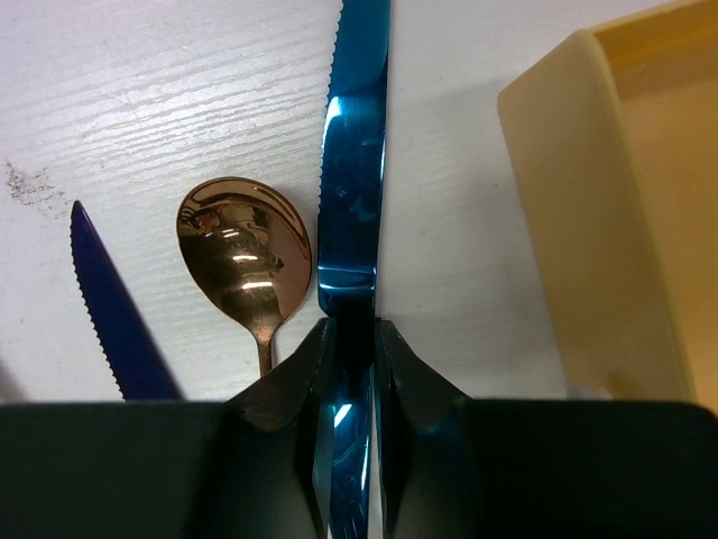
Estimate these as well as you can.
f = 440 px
From the copper spoon located at (245, 253) to the yellow drawer located at (583, 226) it is 85 millimetres.
From the bright blue knife located at (352, 146) to the point at (381, 273) it is 42 millimetres.
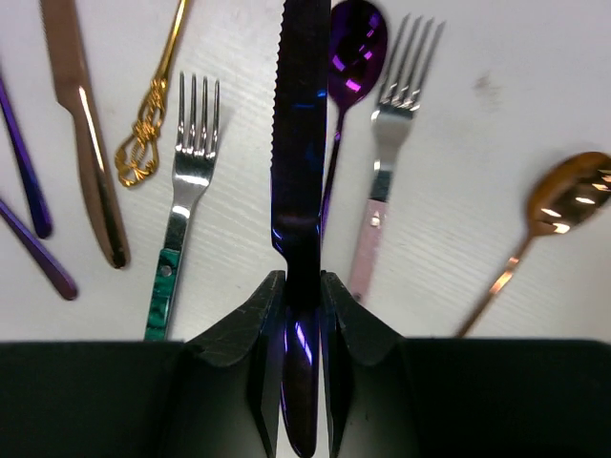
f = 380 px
From the dark blue knife located at (298, 142) to the pink-handled fork located at (382, 124) it is 111 millimetres.
From the purple spoon located at (355, 48) to the teal-handled fork located at (186, 173) it is 118 millimetres.
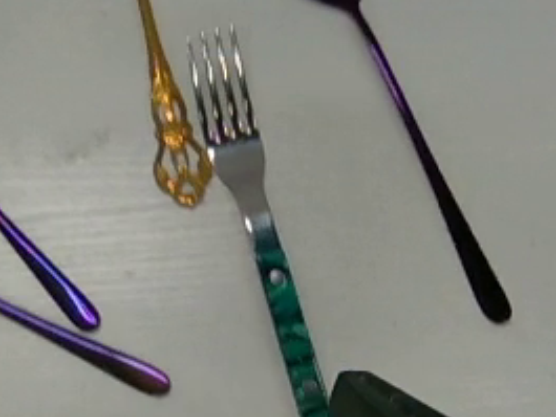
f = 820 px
From the point at (429, 221) to the point at (519, 11) it is 108 millimetres.
From the point at (313, 95) to the point at (105, 147) it is 95 millimetres.
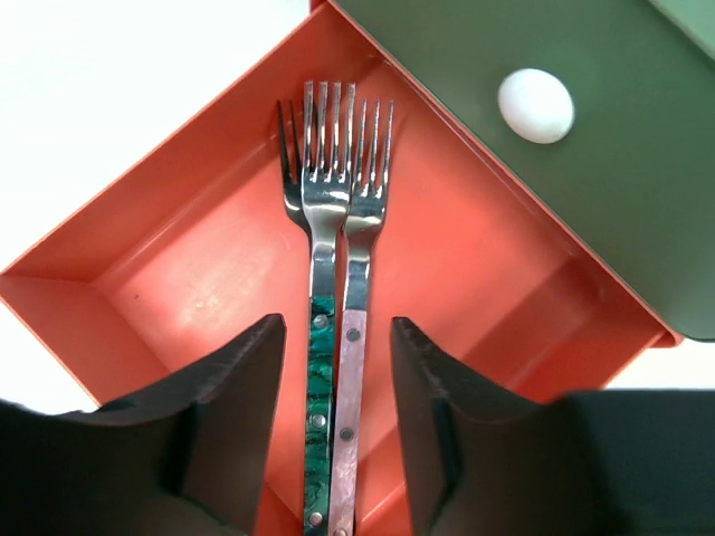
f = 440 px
From the pink-handled fork located at (355, 302) to the green box located at (626, 168) it is 123 millimetres.
From the teal-handled fork located at (322, 279) to the pulled-out red-orange drawer located at (168, 268) it is 77 millimetres.
